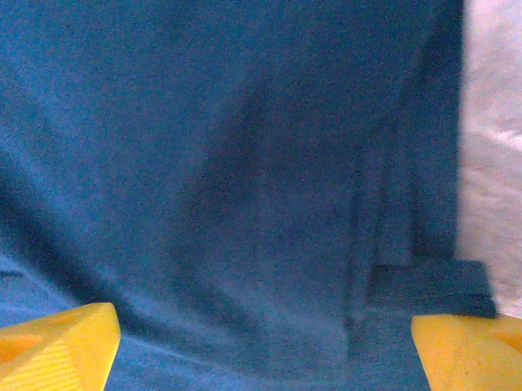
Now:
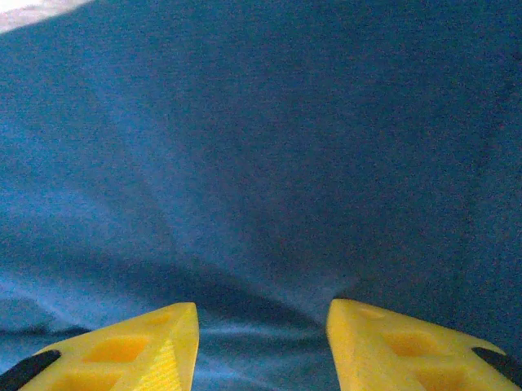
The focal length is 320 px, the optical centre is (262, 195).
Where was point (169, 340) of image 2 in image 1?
on the gripper
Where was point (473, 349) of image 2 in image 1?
on the gripper
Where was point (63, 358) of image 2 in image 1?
on the gripper
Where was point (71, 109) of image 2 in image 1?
out of view
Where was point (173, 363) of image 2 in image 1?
on the gripper
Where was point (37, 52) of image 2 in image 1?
out of view
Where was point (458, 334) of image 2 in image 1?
on the gripper
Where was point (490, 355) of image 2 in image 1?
on the gripper
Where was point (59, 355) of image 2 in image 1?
on the gripper
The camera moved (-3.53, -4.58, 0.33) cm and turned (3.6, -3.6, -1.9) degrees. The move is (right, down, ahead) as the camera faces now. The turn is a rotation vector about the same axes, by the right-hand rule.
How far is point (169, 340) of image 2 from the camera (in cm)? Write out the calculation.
In image 1: it moves with the camera, so can't triangulate
Depth by eye ≈ 6.9 cm
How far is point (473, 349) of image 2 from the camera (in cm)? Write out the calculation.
In image 1: it moves with the camera, so can't triangulate
Depth by eye ≈ 6.3 cm
